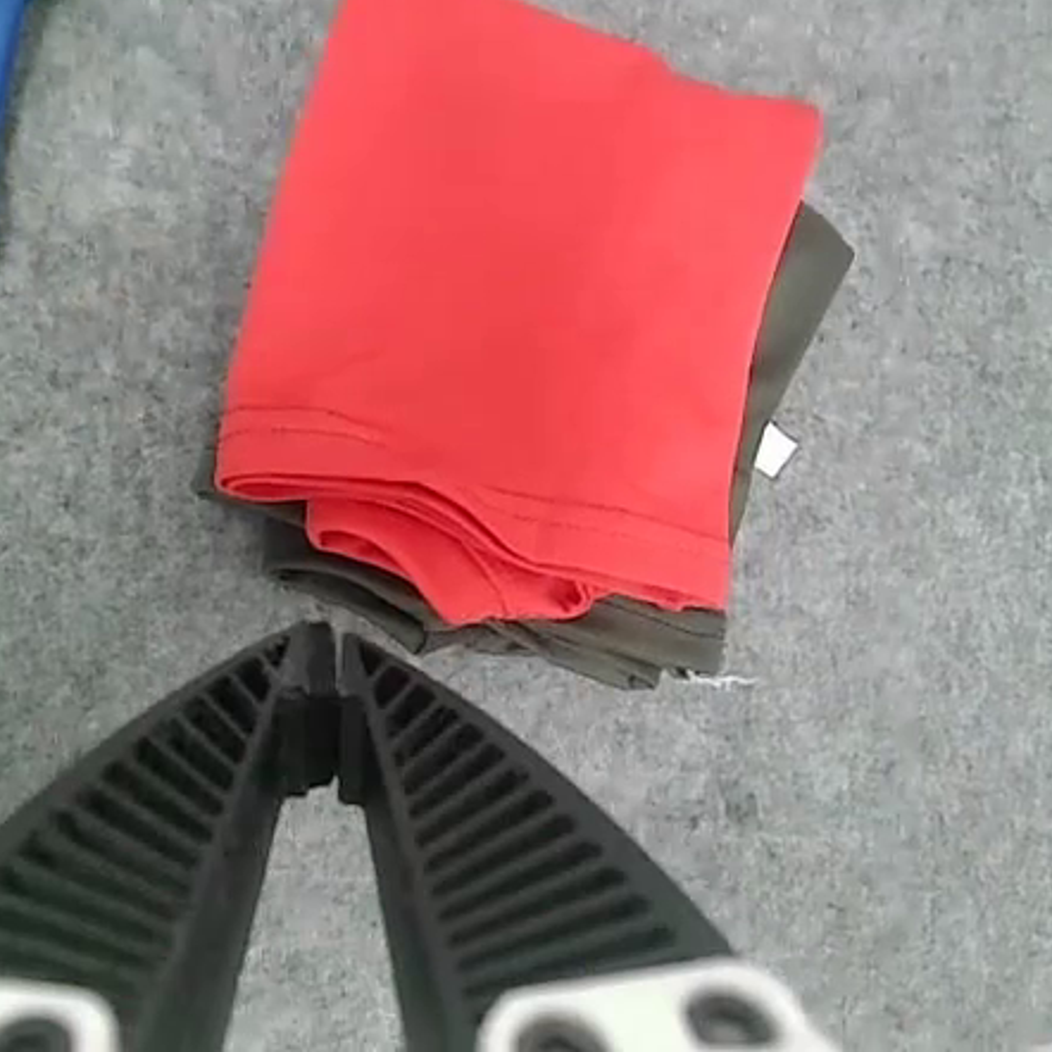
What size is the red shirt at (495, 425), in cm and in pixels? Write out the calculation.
Actual span ≈ 18.6 cm
Endpoints: (423, 650), (621, 41)
Span in pixels = √((621 − 423)² + (650 − 41)²) = 640 px
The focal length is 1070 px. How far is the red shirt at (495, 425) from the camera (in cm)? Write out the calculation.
Distance from the camera = focal length × actual span ÷ span in pixels = 1070 × 18.6 ÷ 640 = 31.1 cm
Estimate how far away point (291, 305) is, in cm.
27.4
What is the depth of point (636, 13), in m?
0.356
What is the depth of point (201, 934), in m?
0.086
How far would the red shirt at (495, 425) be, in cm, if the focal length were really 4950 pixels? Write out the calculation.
Distance from the camera = focal length × actual span ÷ span in pixels = 4950 × 18.6 ÷ 640 = 143.9 cm
